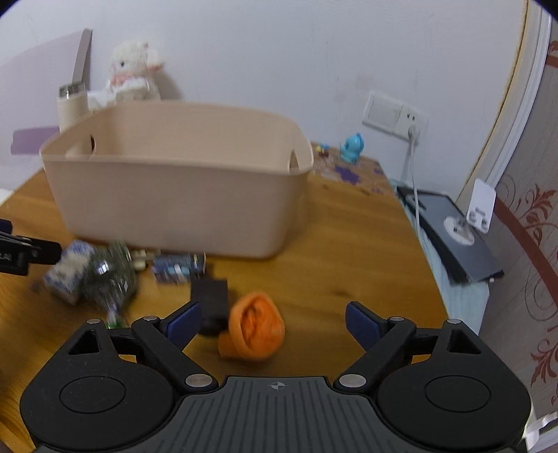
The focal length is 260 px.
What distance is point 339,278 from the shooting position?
30.2cm

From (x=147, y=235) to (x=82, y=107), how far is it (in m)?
0.34

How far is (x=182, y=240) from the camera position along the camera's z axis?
25.3 centimetres

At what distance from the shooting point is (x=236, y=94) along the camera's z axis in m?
0.57

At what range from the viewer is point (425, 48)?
0.42 m

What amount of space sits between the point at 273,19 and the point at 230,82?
19.5 cm

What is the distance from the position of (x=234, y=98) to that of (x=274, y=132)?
1.003 ft

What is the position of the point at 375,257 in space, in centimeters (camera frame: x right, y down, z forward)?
(13.4, 1.9, 34.4)

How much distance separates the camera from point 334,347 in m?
0.23

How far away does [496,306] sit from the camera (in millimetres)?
504

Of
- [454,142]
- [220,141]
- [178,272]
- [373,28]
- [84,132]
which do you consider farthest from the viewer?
[454,142]

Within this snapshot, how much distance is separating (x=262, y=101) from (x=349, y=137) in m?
0.23

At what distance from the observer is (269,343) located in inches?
7.96

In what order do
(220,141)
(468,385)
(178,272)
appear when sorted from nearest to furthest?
(468,385) < (178,272) < (220,141)

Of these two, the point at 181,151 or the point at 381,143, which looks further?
the point at 381,143

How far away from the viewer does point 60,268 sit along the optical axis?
0.647 feet

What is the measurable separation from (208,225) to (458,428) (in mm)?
237

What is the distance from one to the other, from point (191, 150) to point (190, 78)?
0.33 m

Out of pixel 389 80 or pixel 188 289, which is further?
pixel 389 80

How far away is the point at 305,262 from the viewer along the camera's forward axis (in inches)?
12.24

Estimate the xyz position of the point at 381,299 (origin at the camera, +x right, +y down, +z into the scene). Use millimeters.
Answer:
(121, 67, 289)

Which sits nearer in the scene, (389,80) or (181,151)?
(181,151)

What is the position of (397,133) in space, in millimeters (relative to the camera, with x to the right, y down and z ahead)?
(312, -290, 590)
